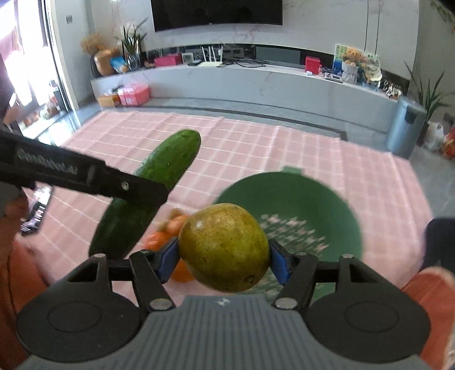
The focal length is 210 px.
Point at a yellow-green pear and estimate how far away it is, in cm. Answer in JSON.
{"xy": [224, 246], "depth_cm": 11.0}
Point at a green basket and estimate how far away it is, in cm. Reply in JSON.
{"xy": [298, 199], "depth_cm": 32.3}
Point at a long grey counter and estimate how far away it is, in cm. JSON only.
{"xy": [256, 82], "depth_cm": 154.0}
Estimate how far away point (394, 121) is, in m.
1.08
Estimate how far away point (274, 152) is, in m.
0.49
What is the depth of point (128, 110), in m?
1.83
